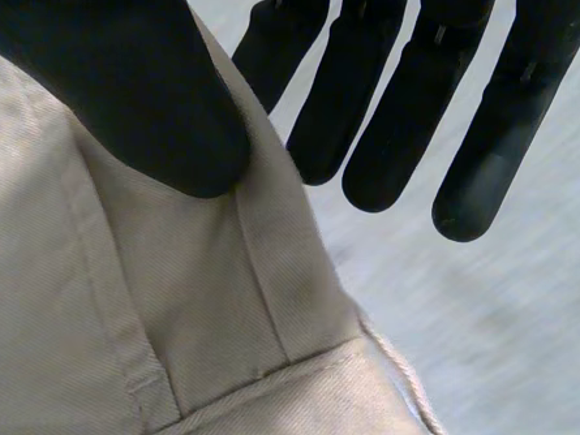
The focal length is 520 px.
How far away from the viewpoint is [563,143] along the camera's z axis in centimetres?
54.4

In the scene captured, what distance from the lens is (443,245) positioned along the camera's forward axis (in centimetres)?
60.1

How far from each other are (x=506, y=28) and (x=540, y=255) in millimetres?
255

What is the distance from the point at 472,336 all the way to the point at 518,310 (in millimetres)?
61

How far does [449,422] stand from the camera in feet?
2.02

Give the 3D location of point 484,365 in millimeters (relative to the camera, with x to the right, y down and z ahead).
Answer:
(229, 175, 594)

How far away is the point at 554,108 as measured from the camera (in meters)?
0.55

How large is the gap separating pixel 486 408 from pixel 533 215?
23.5cm

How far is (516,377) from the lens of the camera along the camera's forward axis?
58.1 centimetres

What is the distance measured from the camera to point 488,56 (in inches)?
22.36

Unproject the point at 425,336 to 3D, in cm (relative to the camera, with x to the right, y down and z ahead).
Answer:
(16.5, 14.5, 61.8)

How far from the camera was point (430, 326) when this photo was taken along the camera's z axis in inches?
24.19

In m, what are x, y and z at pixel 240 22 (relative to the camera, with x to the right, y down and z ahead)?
(-0.065, -0.255, 0.678)

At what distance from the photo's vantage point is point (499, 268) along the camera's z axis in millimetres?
579

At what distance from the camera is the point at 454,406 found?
0.61m

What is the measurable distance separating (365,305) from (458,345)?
121 mm
